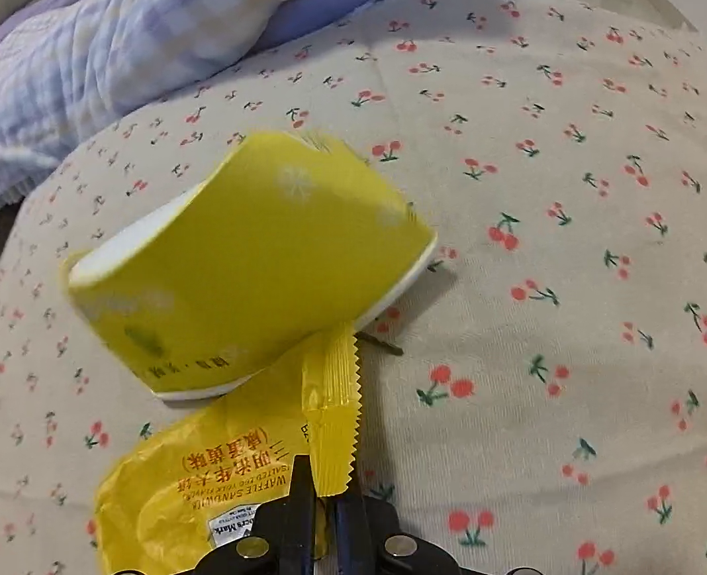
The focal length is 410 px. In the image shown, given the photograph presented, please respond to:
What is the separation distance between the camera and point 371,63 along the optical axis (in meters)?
0.228

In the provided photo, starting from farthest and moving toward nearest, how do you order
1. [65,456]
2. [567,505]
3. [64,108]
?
[64,108] > [65,456] > [567,505]

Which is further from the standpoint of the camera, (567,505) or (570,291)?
(570,291)

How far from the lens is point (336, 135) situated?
7.92 inches

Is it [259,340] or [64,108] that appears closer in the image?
[259,340]

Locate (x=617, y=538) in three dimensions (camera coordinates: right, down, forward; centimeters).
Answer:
(8.5, 7.2, 8.9)

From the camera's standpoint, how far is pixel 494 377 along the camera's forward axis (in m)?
0.124

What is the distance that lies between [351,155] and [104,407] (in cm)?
15.1

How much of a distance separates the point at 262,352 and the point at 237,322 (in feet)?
0.050

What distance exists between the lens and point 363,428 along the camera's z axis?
125 millimetres

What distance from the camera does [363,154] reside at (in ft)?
0.619

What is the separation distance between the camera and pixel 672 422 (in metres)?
0.102

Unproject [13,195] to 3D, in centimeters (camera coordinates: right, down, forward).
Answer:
(-63.3, -21.5, 56.8)

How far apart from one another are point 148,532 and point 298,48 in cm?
30.9

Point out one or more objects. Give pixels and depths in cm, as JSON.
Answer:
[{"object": "cherry-print bed", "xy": [587, 228], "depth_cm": 14.6}, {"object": "yellow wrapper", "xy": [184, 494], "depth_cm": 11.8}, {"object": "yellow cup", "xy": [250, 268], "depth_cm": 11.1}]

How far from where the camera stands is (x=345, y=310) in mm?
130

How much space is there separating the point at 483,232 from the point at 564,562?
4.70 inches

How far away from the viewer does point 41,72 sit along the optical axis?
1.152 feet
